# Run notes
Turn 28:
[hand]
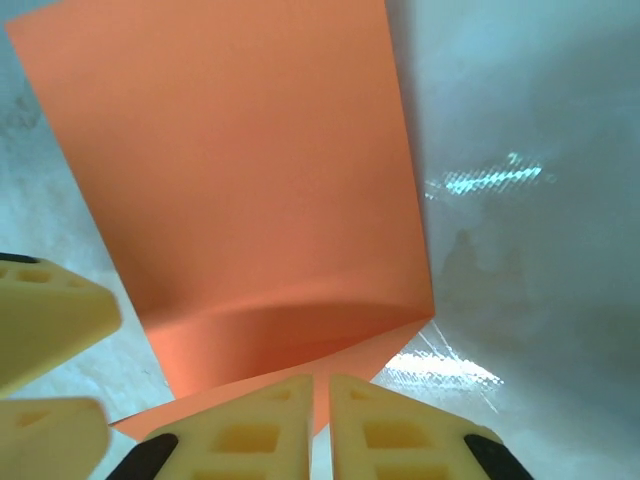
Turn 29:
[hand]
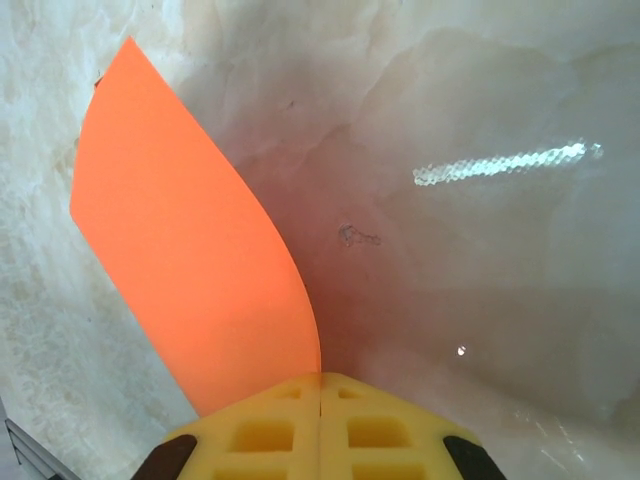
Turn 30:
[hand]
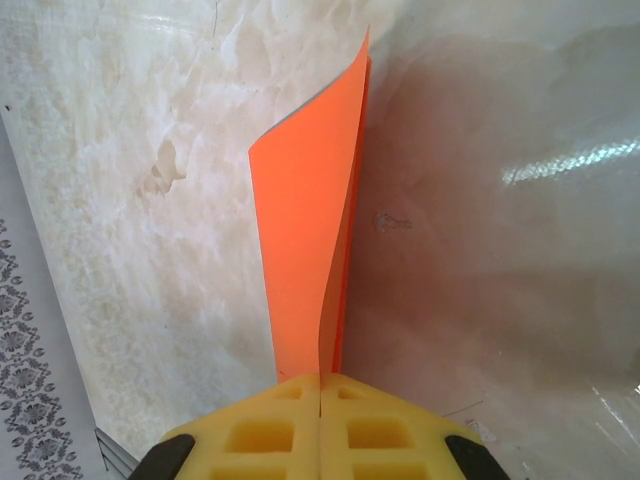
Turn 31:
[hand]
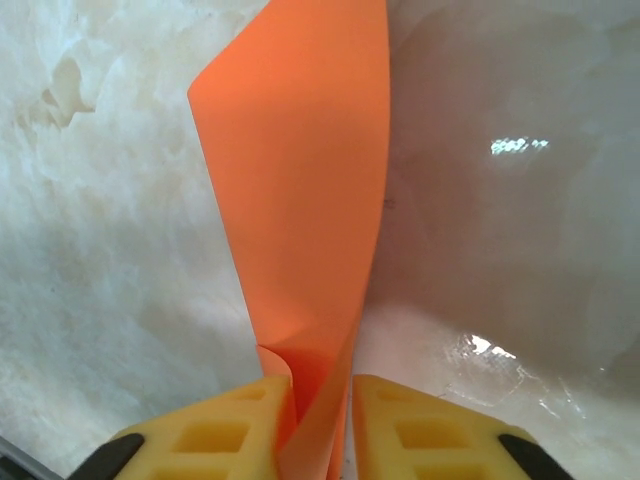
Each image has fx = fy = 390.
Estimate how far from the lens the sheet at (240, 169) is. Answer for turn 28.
The depth is 12.3 cm.
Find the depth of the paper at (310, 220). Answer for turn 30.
It's roughly 13.6 cm from the lens.
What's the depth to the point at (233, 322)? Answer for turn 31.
Around 16.0 cm.
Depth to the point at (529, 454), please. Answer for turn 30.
11.2 cm from the camera.
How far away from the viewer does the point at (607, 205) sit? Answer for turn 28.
8.1 cm from the camera.
